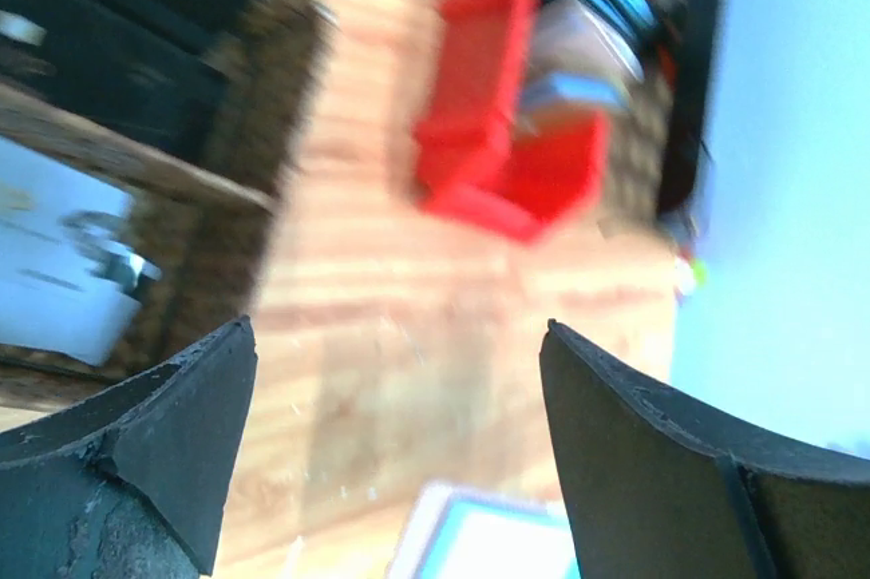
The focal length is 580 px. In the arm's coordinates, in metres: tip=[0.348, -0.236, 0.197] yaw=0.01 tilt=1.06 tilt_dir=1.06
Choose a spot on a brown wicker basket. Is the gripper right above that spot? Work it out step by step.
Brown wicker basket: at (202, 217)
Going straight down, the gripper lands at: (151, 287)
Error right in the image ~ 0.022 m
Error up in the image ~ 0.035 m
Image right, in the arm's axes = (cos(yaw), sin(yaw)) = (cos(0.01), sin(0.01)) = (1.000, 0.010)
Image up, in the arm's axes = (-sin(yaw), cos(yaw)) = (-0.010, 1.000)
Move = error right * image right + error up * image up = 0.022 * (1.000, 0.010) + 0.035 * (-0.010, 1.000) = (0.022, 0.035) m
New position = tip + move = (0.348, -0.236) + (0.022, 0.035) = (0.370, -0.201) m
Distance to move = sqrt(0.022**2 + 0.035**2) = 0.041 m
Lined up (within 0.02 m)? 0.041 >= 0.02, so no
